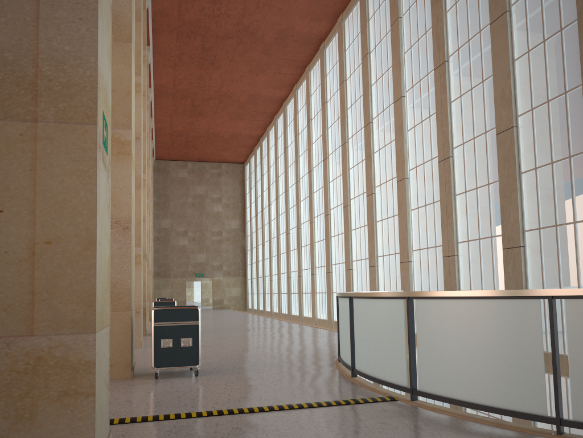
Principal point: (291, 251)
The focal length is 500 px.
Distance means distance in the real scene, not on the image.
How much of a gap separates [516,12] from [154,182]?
160 ft

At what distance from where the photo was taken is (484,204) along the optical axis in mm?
16188

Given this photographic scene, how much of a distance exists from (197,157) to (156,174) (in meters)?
5.18

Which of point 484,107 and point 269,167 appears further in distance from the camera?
point 269,167

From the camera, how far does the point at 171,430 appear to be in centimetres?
676

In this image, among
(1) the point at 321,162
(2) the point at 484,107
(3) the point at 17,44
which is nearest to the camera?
(3) the point at 17,44

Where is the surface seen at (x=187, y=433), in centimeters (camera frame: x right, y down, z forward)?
(-136, 237, 657)

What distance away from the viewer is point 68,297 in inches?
191

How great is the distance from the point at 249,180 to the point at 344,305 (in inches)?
1858

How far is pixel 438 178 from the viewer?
18863mm

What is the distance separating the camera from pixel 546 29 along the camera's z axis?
1361cm

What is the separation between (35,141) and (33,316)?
1.69m

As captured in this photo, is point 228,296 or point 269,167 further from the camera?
point 228,296

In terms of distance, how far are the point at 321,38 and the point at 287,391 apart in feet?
88.6

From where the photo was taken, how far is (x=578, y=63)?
12.6 metres

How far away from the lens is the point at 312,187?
1335 inches

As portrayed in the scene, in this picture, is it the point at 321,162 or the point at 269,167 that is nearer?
the point at 321,162

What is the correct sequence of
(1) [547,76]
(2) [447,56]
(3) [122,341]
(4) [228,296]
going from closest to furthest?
1. (3) [122,341]
2. (1) [547,76]
3. (2) [447,56]
4. (4) [228,296]

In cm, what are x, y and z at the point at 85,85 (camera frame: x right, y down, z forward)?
(-207, -167, 505)

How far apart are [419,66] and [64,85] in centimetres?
1780

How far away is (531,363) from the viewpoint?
6370mm

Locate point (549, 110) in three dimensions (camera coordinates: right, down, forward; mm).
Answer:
(6901, -3767, 13467)

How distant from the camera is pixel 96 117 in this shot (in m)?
5.06
